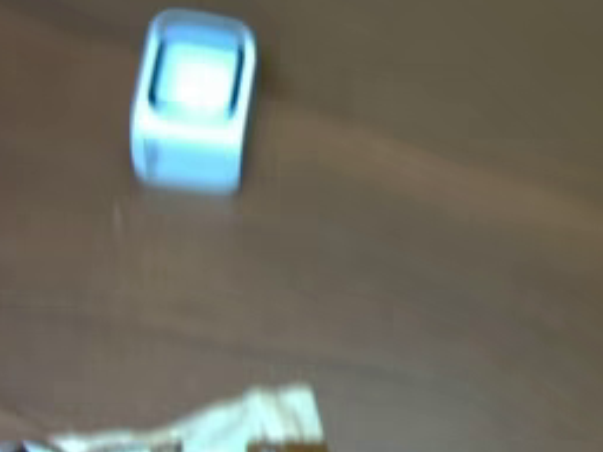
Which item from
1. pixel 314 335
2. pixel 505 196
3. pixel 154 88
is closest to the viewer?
pixel 314 335

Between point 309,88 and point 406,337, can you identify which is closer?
point 406,337

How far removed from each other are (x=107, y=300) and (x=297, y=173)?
0.691 feet

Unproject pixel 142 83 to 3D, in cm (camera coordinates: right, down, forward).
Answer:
(-12.9, -12.0, 69.2)

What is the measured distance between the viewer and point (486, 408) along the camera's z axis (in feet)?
1.961

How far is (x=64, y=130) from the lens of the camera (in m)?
0.764

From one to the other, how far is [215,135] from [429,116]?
0.676 ft

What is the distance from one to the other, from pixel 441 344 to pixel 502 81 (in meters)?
0.244

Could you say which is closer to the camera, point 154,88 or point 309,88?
point 154,88

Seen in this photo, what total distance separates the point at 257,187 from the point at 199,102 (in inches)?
3.69

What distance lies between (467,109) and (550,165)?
0.100 metres

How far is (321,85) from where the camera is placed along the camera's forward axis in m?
0.766

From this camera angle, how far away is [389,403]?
0.598 meters

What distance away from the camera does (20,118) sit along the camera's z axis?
77.2 cm

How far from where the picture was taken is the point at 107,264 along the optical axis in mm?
672

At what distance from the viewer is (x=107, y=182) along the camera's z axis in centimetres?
72.7

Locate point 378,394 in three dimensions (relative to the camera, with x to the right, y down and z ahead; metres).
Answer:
(0.062, 0.134, 0.604)

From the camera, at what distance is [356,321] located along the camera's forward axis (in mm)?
645

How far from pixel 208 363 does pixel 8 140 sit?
0.294 meters

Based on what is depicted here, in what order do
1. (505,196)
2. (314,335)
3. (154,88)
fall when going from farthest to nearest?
(505,196)
(154,88)
(314,335)

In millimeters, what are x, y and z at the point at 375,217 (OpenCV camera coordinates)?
(71, -8, 718)

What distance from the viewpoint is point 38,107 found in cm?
78.2

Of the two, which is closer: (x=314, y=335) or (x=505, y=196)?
(x=314, y=335)
